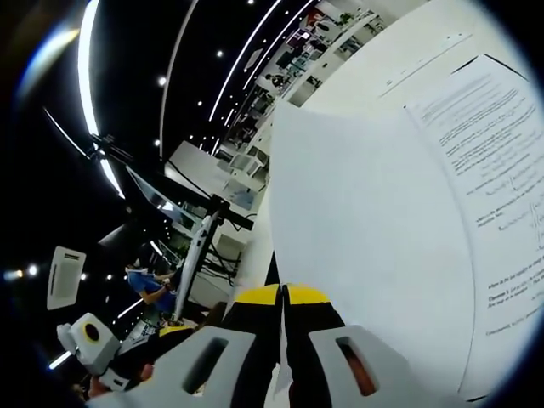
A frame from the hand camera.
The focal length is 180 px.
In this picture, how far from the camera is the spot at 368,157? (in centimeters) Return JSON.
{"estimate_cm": 20.6}
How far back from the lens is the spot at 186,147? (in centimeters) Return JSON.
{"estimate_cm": 432.6}
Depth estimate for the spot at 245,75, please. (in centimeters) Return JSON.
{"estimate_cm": 458.2}
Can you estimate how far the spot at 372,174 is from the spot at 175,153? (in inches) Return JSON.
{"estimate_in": 200.3}
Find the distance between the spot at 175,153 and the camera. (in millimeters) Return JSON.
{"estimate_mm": 4122}
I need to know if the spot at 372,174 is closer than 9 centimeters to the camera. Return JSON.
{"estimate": false}
